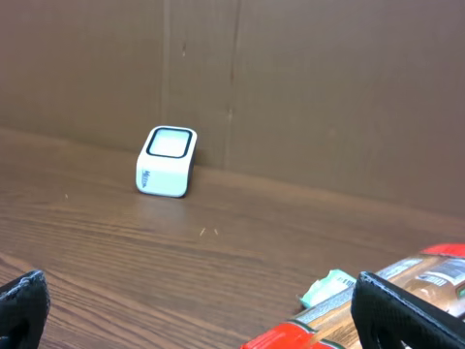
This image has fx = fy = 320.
<question>Would the hand remain short of the pale green packet following a 100 millimeters forward move along its axis? (Y/N)</question>
<answer>Y</answer>
<question>Tell me whether the jaws would still fall short of the barcode at (456, 269) once pushed 60 millimeters along their axis. (Y/N)</question>
<answer>Y</answer>
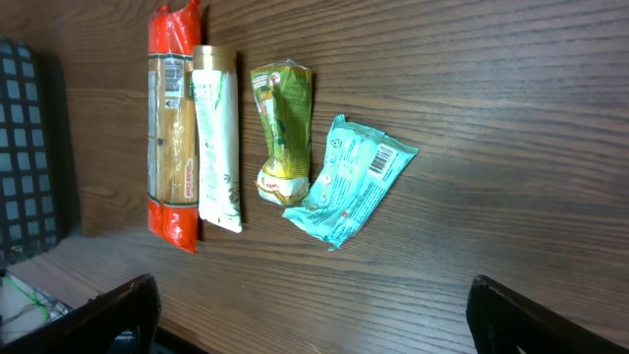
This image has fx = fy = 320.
<question>Would the hand remain short of the packet at (368, 157) following a 90 millimeters forward move along its axis? (Y/N)</question>
<answer>Y</answer>
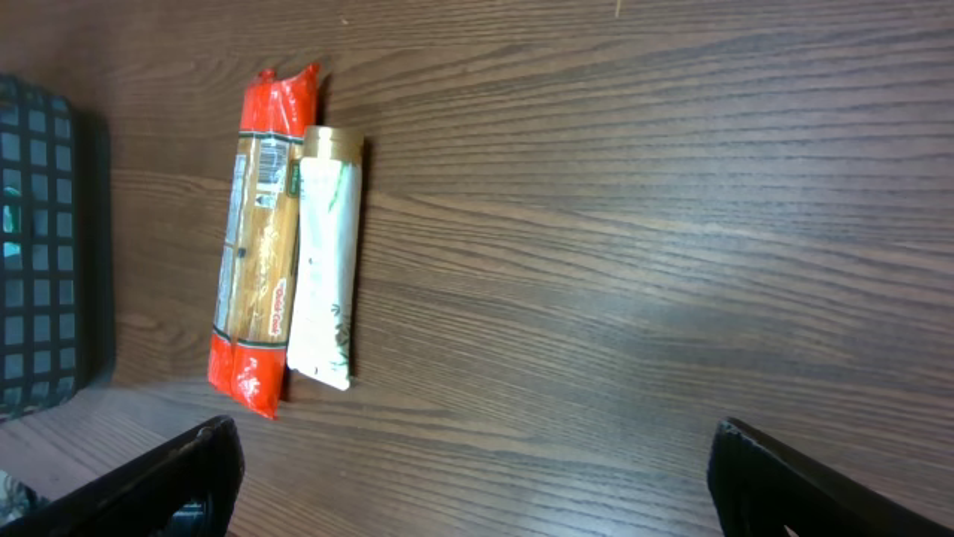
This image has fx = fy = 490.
<question>Would the hand remain short of the tube at (330, 166) following a 140 millimeters forward move along its axis? (Y/N)</question>
<answer>Y</answer>
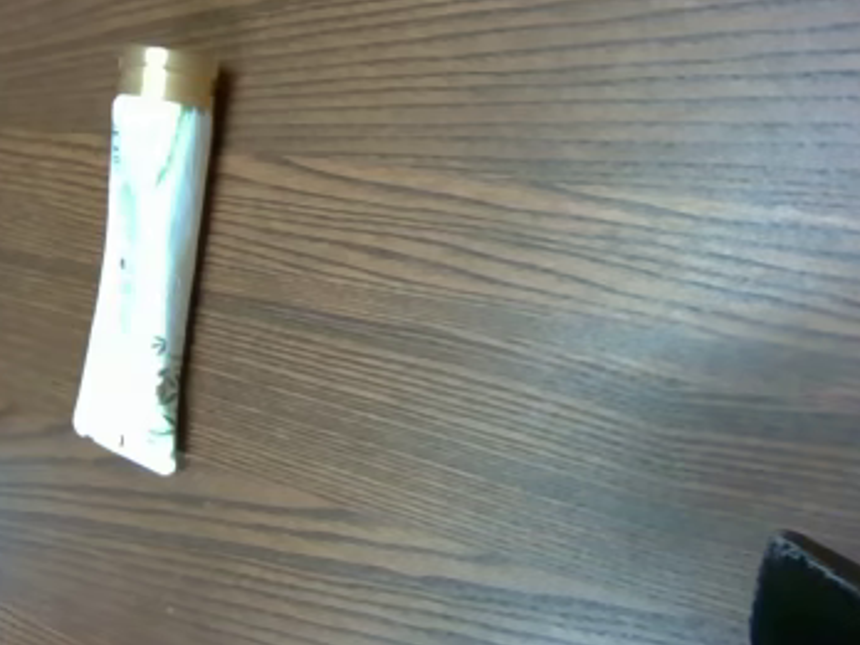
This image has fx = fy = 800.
<question>Would the hand remain short of the tube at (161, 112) following a 420 millimeters forward move along its axis? (Y/N)</question>
<answer>N</answer>
